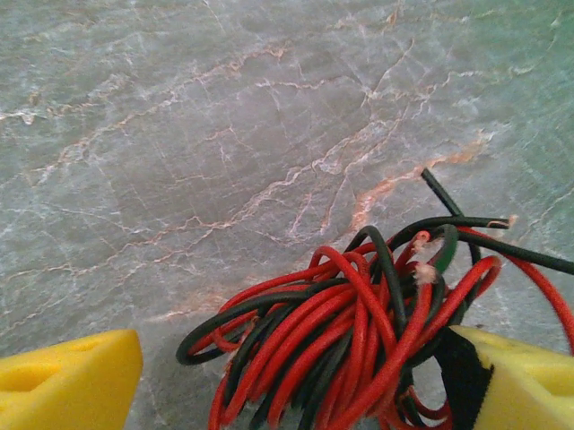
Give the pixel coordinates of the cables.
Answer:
(359,331)

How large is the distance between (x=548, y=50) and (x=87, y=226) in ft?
0.835

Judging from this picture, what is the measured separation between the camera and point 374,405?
8.8cm

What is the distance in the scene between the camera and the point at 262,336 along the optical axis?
103 mm

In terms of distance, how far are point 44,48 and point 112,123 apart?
5.9 centimetres

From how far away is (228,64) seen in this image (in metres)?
0.180

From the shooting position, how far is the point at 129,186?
15.7cm

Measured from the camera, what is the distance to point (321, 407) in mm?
90

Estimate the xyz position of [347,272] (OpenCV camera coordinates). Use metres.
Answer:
(0.018, 0.016, 0.099)

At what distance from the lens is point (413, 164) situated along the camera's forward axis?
0.551 feet

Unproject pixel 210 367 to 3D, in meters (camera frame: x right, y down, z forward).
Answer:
(-0.028, 0.059, 0.136)

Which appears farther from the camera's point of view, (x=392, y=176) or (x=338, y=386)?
(x=392, y=176)

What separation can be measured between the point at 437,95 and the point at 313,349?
5.91 inches

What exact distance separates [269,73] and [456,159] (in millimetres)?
102

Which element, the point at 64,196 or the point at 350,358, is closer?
the point at 350,358

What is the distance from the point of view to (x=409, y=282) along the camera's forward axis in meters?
0.094

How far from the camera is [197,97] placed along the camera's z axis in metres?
0.173

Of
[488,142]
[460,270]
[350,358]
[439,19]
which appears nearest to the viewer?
[350,358]
